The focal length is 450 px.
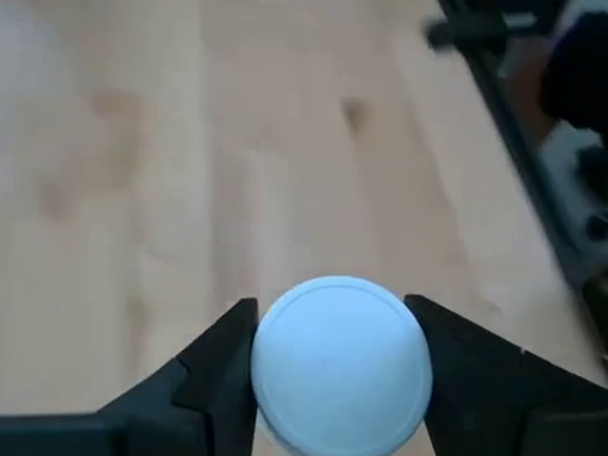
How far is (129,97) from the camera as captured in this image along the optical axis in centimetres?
32.5

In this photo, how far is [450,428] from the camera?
3.20 inches

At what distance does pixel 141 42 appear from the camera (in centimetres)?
35.4

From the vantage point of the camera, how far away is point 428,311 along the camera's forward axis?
9.5 centimetres

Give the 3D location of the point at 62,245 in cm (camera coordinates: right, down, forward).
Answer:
(-14.6, 1.1, 26.7)

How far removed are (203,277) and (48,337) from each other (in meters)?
0.090

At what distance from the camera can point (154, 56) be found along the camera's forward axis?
345 mm

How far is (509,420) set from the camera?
0.063 metres

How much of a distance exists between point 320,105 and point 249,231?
0.348 feet

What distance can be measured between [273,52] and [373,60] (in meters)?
0.075

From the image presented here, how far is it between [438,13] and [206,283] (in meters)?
0.269

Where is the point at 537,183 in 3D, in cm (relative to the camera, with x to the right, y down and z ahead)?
(13.6, -2.6, 26.9)

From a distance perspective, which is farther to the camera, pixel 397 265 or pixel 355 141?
pixel 355 141

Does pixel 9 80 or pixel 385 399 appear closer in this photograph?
pixel 385 399

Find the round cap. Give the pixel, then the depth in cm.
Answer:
(271, 383), 8.3 cm

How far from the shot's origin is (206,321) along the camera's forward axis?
0.784 ft

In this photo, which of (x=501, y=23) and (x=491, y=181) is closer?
(x=491, y=181)

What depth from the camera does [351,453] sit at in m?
0.080

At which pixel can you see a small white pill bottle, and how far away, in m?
(338,368), 0.085 m
